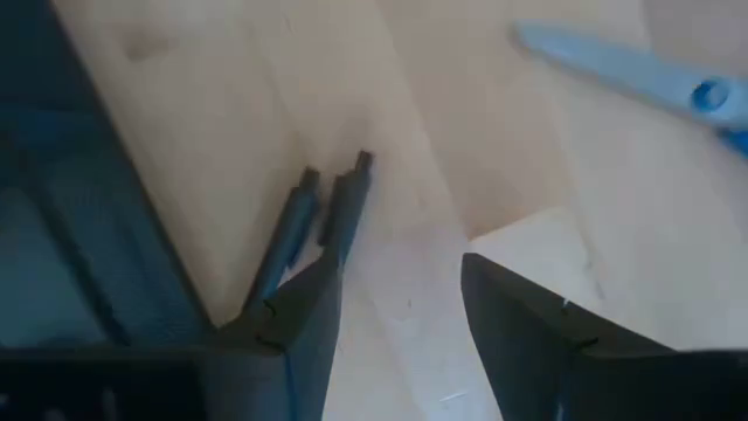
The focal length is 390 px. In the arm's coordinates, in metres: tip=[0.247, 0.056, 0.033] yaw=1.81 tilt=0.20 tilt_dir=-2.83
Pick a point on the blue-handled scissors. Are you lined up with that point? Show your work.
Blue-handled scissors: pixel (705, 95)
Going straight down, the gripper lands at: (403, 239)
Offset right in the picture ≈ 0.115 m
Offset up in the picture ≈ 0.056 m
Picture right, in the arm's axes = (cos(yaw), sin(yaw)) = (cos(1.81), sin(1.81)) = (-0.237, 0.972)
Picture up, in the arm's axes = (-sin(yaw), cos(yaw)) = (-0.972, -0.237)
Move = offset right × picture right + offset up × picture up = 0.115 × (-0.237, 0.972) + 0.056 × (-0.972, -0.237) = (-0.082, 0.099) m
New position = tip + move = (0.247, 0.056) + (-0.082, 0.099) = (0.165, 0.155) m
Length of the move = √((-0.082)² + 0.099²) = 0.129 m
Lined up (within 0.02 m)? 0.129 ≥ 0.02, so no
